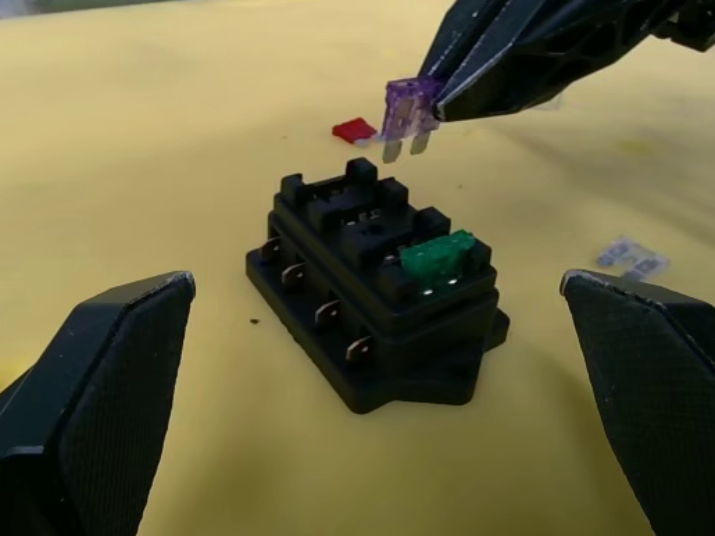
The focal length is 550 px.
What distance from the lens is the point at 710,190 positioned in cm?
23.7

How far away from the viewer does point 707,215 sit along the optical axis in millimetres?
220

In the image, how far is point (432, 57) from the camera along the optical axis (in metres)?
0.116

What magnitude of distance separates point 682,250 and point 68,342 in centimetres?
20.3

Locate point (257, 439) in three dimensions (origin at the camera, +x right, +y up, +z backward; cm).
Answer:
(-2.3, -4.0, -12.7)

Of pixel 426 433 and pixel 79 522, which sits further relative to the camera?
pixel 426 433

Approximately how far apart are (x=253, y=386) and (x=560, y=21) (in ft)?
0.355

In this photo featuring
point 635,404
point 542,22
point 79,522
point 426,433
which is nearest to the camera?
point 79,522

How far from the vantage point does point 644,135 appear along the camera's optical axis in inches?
10.89

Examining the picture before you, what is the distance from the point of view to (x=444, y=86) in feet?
0.373

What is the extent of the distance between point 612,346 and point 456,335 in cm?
5.3

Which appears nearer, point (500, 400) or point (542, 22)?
point (542, 22)

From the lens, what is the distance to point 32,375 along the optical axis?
0.063m

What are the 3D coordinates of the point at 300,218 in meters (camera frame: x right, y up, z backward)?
(-0.016, 0.014, -0.151)

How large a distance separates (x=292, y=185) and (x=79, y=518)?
10.8cm

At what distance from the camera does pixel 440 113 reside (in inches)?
4.50

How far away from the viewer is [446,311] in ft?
0.439

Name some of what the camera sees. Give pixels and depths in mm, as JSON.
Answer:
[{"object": "purple fuse", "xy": [407, 110], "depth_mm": 115}, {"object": "red fuse", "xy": [354, 131], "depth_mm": 253}, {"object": "green fuse", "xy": [440, 258], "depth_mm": 130}, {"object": "black fuse box", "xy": [372, 308], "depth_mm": 130}, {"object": "pale grey fuse", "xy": [629, 258], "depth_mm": 191}]
